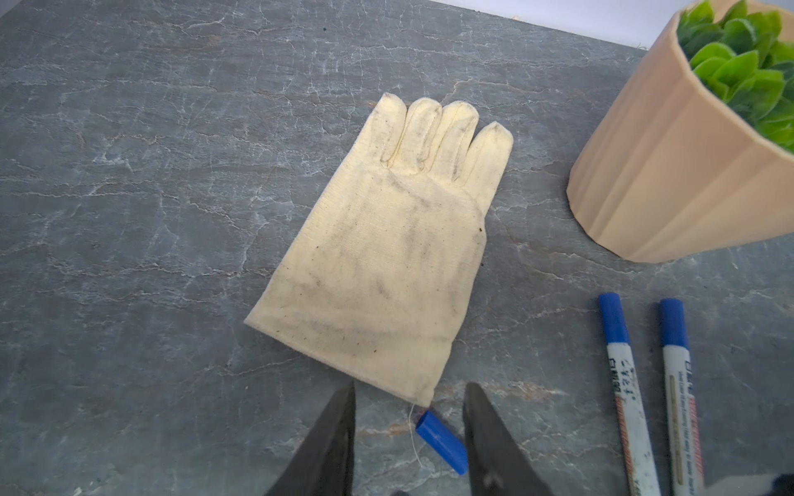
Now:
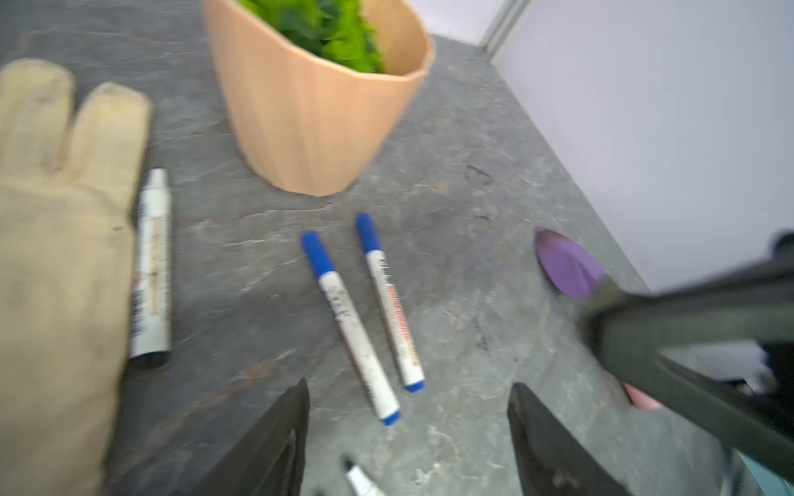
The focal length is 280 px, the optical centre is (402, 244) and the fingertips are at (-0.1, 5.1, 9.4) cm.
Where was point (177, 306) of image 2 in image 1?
[491, 301]
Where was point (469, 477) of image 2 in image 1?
out of view
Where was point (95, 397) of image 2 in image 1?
[445, 338]
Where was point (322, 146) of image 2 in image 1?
[692, 225]
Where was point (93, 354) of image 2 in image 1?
[450, 310]
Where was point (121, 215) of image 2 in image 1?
[482, 220]
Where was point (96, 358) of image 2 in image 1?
[451, 313]
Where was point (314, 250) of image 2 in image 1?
[610, 312]
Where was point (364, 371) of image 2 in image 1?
[636, 470]
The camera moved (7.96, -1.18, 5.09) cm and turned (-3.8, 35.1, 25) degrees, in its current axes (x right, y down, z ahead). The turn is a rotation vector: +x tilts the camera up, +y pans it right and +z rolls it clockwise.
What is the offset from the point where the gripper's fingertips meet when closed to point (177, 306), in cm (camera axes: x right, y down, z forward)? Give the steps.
In image 1: (491, 301)
Lens distortion: small
With the camera's turn undone = (491, 301) rotated by (3.8, -35.1, -25) degrees = (331, 277)
Parallax in x = 331 - 177 = 154 px
Pixels from centre = 331 - 402 = -71 px
Depth = (focal length * move right - pixels from centre * move ahead) / parallax = (280 * 7.96 - (-71) * 5.09) / 154 = (2228.8 - (-361.39)) / 154 = 2590.19 / 154 = 16.8 cm
Right of the camera: about -13.6 cm
Down from the camera: about 3.5 cm
From the fingertips = (right, down, depth) - fingertips = (-13.6, 3.5, 16.8) - (-0.1, 5.1, 9.4) = (-13.5, -1.6, 7.4) cm
Between the fingers? no
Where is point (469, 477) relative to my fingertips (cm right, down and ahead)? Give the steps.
In image 1: out of view, so can't triangulate
Depth: about 19.4 cm
Right of the camera: about 4.7 cm
Down from the camera: about 15.2 cm
From the fingertips = (right, down, depth) - fingertips = (4.7, 15.2, 19.4) - (-0.1, 5.1, 9.4) = (4.8, 10.1, 10.0) cm
Between the fingers? no
